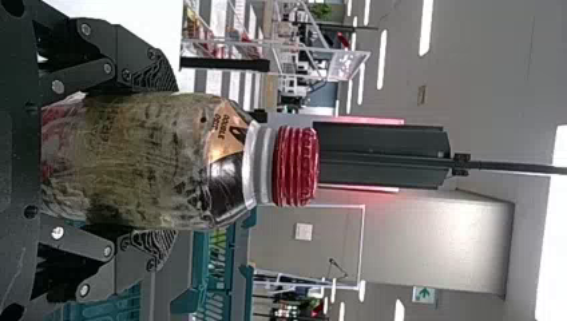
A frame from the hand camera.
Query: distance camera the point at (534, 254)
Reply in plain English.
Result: The depth at the point at (534, 254) is 6ft.
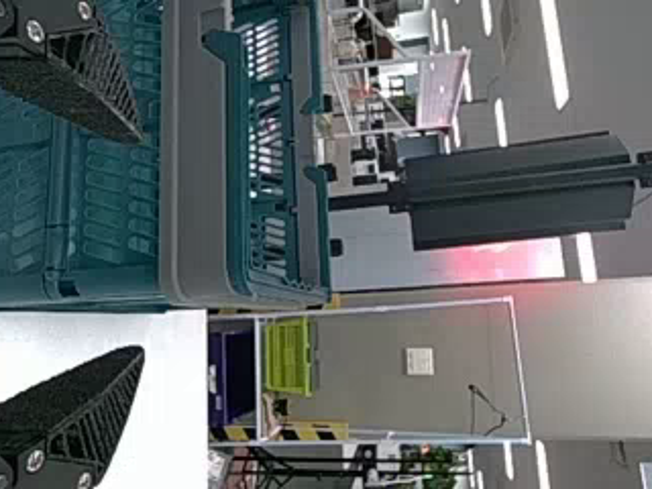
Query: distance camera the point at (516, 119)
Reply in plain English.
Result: The depth at the point at (516, 119) is 17ft.
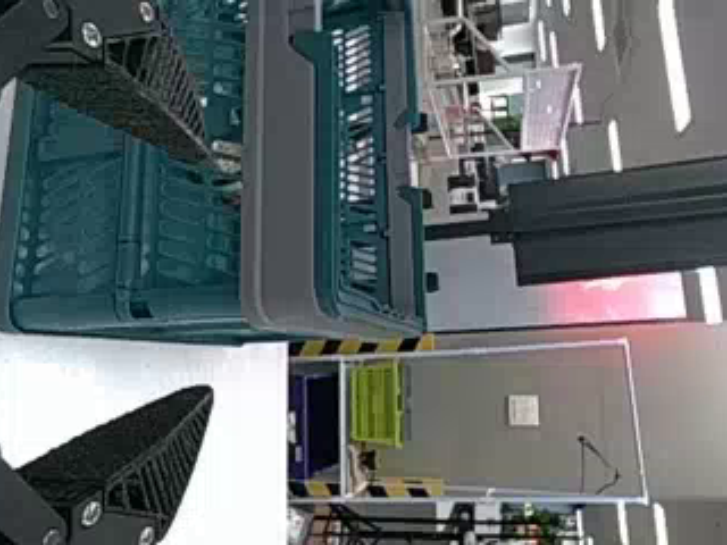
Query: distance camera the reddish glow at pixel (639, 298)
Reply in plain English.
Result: The depth at the reddish glow at pixel (639, 298) is 7ft.
